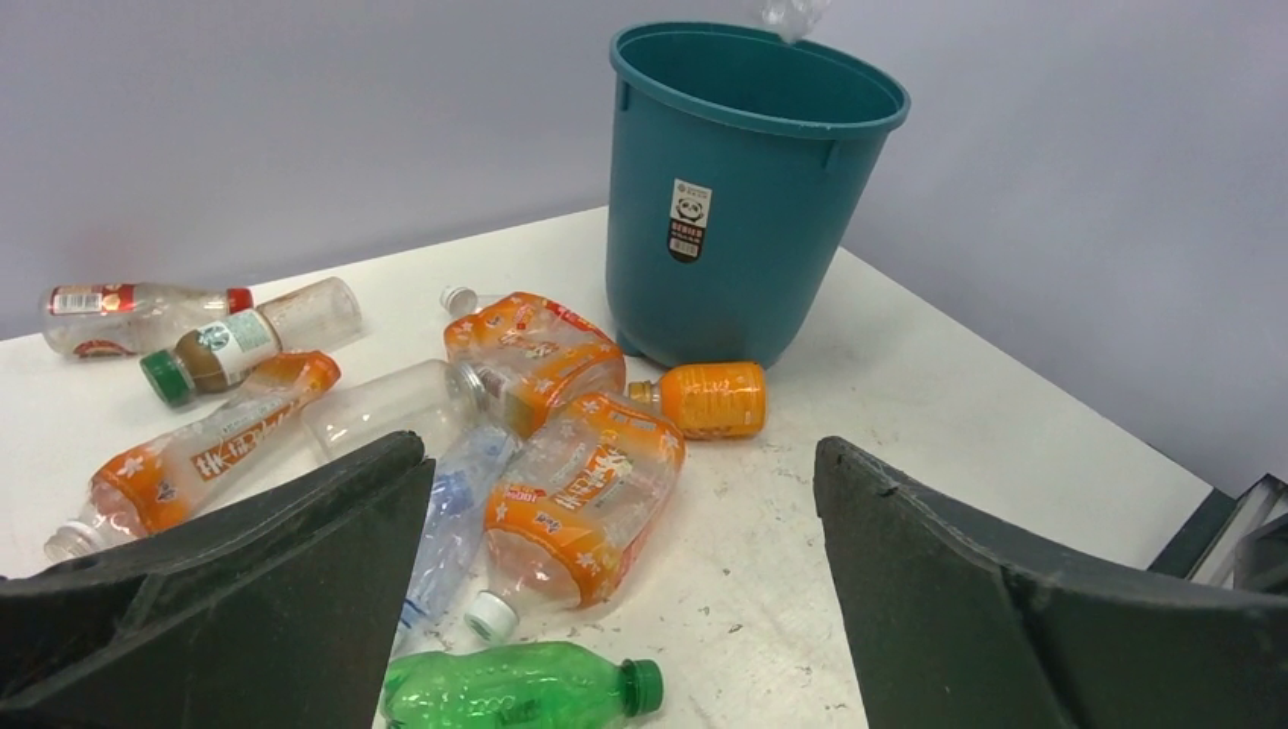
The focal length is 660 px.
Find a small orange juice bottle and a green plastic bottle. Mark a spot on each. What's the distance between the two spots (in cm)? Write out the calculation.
Small orange juice bottle: pixel (708, 395), depth ~ 55.3 cm
Green plastic bottle: pixel (529, 684), depth ~ 36.2 cm
Offset in the image plane ~ 19.4 cm
Depth offset = 55.3 - 36.2 = 19.1 cm
Straight-line distance = sqrt(offset in the image plane**2 + depth offset**2) = sqrt(19.4**2 + 19.1**2) = 27.2 cm
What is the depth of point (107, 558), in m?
0.076
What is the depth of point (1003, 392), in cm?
70.1
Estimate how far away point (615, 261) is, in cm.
59.7
